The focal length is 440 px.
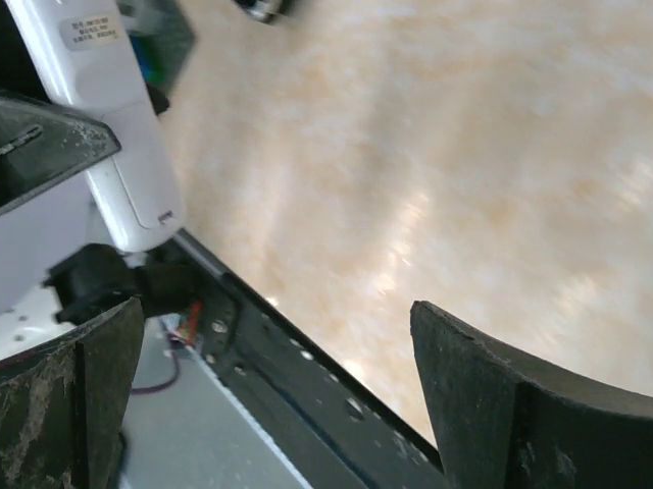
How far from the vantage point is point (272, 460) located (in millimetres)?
453

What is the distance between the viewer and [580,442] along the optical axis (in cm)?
6.8

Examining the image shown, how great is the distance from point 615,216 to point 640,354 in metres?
0.075

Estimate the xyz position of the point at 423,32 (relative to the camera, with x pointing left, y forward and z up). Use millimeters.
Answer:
(-67, 313, 148)

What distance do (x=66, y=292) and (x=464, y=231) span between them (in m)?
0.367

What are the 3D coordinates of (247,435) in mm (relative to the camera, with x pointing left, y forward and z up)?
(88, 479, -212)

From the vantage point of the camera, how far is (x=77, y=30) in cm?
18.5

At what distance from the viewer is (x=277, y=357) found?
44.0 cm

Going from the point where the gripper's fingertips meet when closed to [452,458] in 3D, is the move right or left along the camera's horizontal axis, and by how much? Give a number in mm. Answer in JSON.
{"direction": "right", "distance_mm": 49}

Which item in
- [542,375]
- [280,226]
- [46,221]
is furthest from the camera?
[46,221]

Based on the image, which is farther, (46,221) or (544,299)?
(46,221)

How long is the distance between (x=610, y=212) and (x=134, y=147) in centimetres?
25.6

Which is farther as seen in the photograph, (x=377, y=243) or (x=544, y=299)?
(x=377, y=243)

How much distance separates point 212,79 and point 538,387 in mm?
471

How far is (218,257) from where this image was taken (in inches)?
19.47

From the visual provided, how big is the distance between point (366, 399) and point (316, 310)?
0.287ft

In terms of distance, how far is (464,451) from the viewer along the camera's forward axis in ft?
0.354

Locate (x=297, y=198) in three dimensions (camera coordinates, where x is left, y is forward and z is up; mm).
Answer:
(28, 406, 43)

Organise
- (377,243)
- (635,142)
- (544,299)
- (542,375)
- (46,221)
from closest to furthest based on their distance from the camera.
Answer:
1. (542,375)
2. (635,142)
3. (544,299)
4. (377,243)
5. (46,221)

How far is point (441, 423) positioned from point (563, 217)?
0.627 ft

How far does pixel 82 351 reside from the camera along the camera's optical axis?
9.6 cm

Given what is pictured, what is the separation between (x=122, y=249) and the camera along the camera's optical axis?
0.742 feet

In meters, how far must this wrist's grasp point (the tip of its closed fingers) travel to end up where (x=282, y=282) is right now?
0.282

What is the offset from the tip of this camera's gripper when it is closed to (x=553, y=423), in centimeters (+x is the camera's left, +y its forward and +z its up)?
(-5.4, -7.4, -0.7)

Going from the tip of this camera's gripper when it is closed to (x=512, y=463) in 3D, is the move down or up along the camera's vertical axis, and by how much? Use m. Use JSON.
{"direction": "down", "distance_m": 0.020}

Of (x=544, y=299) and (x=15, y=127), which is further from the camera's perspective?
(x=544, y=299)

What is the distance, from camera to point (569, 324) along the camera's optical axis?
0.888 ft
